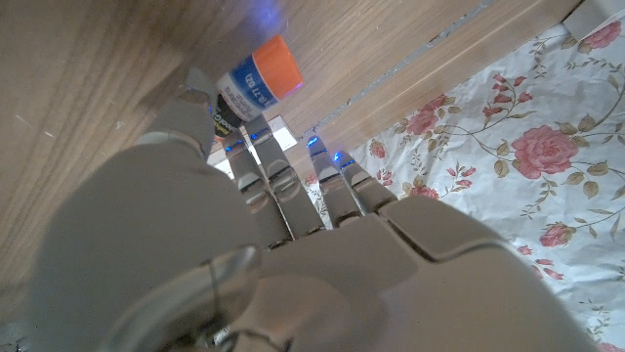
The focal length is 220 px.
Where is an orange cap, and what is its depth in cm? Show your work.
Pixel: (274, 60)
Opposite edges: (263, 76), (292, 59)
Size in the image = sqrt((292 - 263)^2 + (76 - 59)^2) = 34 px
Physical size: about 1.7 cm
Distance = focal length * physical size / size in the image = 220 * 1.7 / 34 = 11.0 cm
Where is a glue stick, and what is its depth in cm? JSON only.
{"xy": [264, 79], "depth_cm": 11.1}
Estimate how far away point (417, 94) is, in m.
0.39
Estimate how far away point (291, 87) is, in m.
0.12
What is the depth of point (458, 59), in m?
0.33
